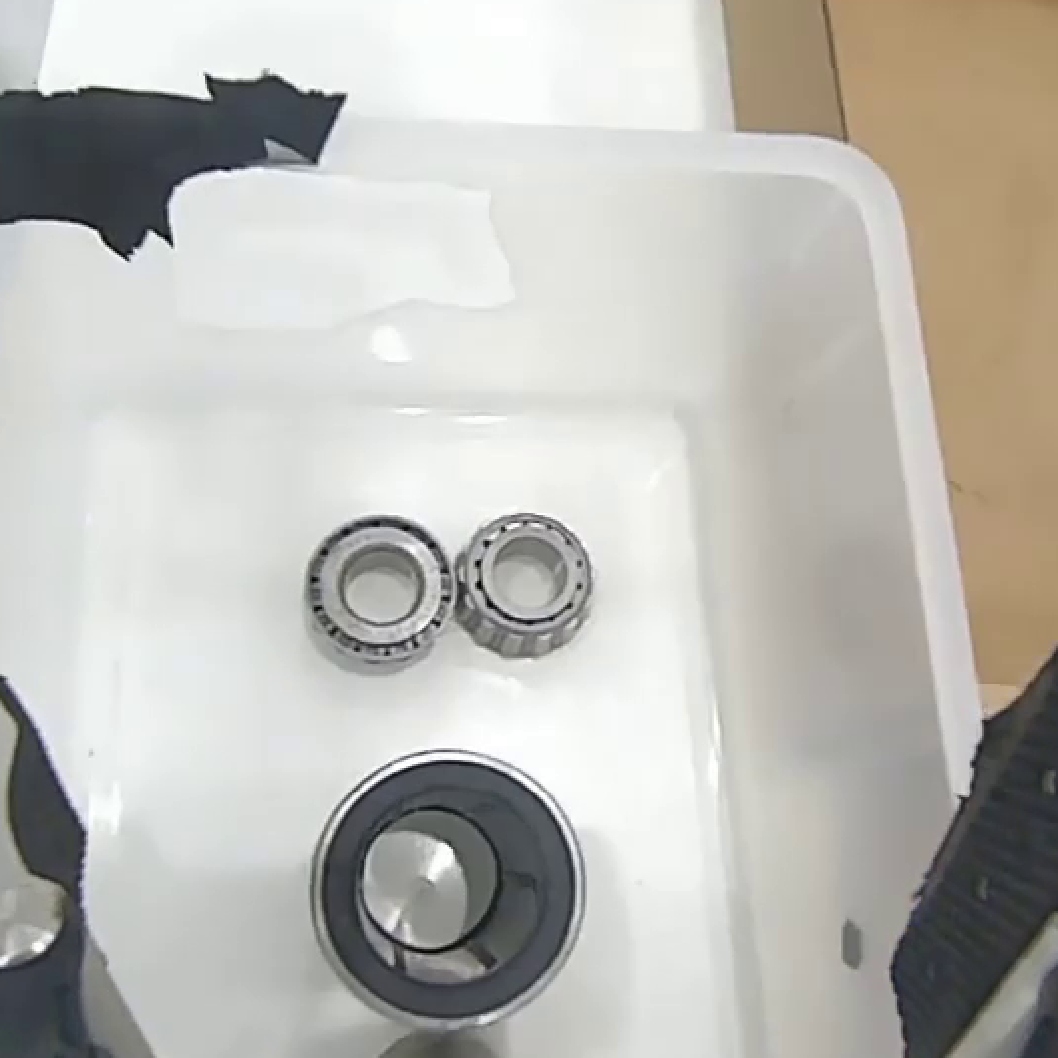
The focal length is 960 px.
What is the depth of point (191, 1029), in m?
0.228
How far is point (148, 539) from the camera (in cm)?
25.2
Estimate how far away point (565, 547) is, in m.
0.250
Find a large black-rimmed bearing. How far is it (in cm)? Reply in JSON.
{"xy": [444, 887], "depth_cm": 24.2}
